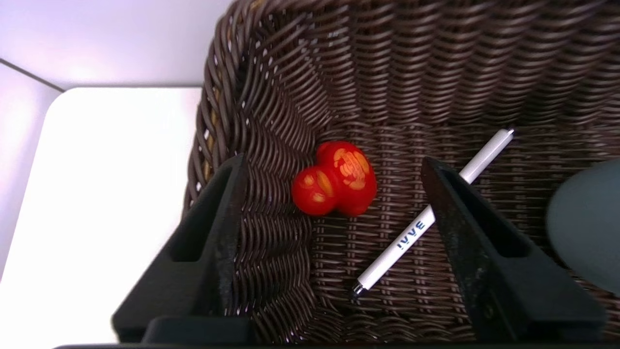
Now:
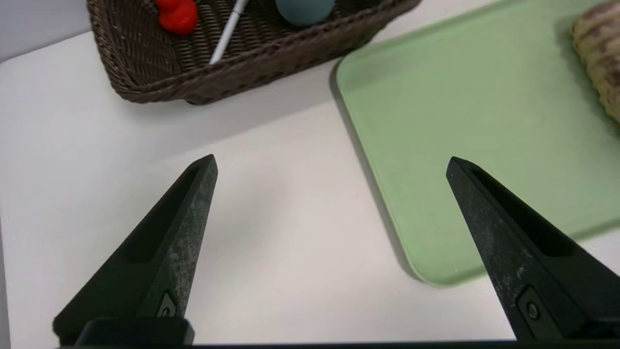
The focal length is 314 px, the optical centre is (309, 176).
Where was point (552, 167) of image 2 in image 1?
out of view
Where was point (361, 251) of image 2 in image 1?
out of view
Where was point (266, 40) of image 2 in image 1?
hidden
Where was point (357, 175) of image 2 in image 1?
out of view
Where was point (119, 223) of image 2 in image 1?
out of view
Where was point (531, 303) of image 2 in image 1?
on the gripper
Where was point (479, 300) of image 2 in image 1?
out of view
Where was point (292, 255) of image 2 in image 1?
out of view
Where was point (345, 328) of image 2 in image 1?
out of view
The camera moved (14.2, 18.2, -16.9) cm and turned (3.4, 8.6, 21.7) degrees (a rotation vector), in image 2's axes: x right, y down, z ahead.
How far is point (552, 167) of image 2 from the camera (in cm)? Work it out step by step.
In image 1: out of view, so can't triangulate
Depth ≈ 31.5 cm
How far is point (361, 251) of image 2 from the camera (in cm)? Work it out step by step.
In image 1: out of view, so can't triangulate
Depth ≈ 32.0 cm
